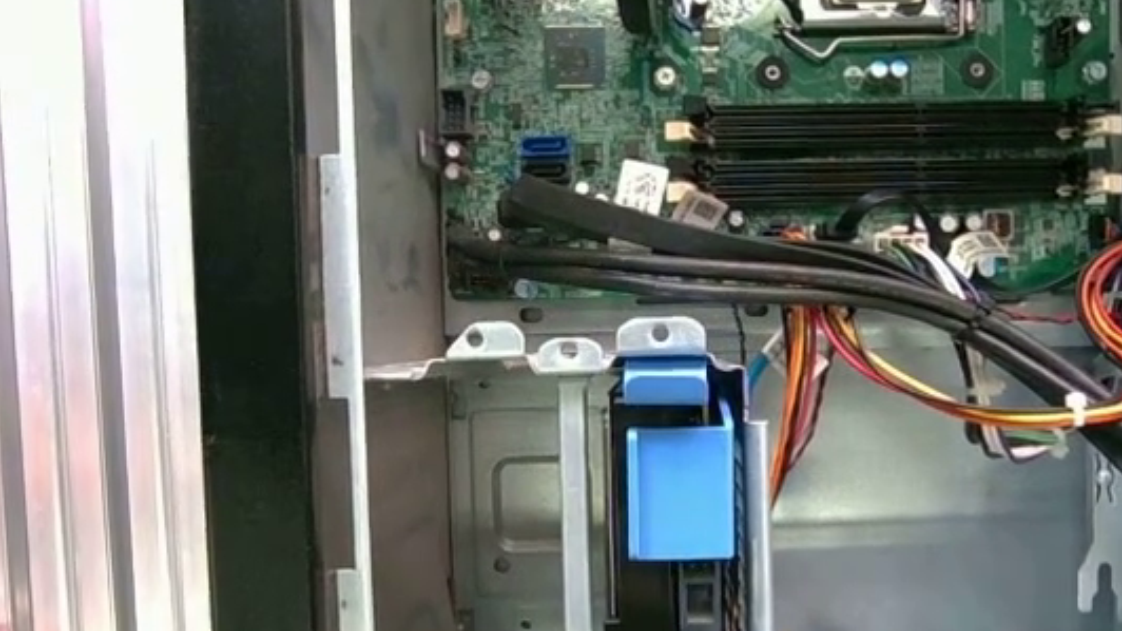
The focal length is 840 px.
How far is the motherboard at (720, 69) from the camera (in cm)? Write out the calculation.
Actual size ≈ 24.5 cm
Edge pixels: (439, 69), (1110, 69)
Size in pixels = 1110 − 439 = 671 px
Depth = focal length × actual size ÷ size in pixels = 840 × 24.5 ÷ 671 = 30.7 cm
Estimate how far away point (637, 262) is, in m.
0.237
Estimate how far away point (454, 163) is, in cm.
29.4
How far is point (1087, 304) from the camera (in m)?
0.274
